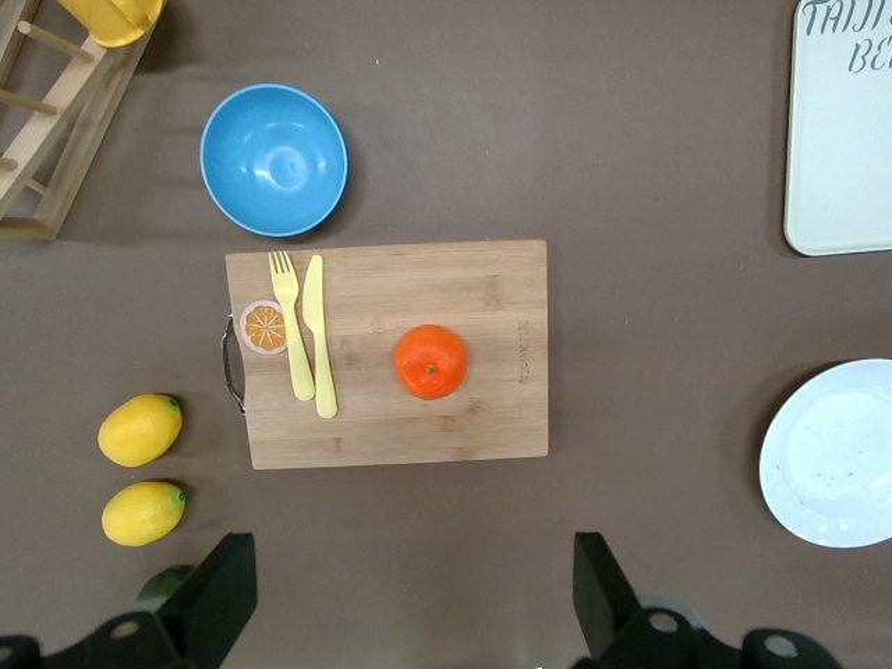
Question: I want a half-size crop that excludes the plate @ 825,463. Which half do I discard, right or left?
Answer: Right

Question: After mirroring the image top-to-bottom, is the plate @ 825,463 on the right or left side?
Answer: Right

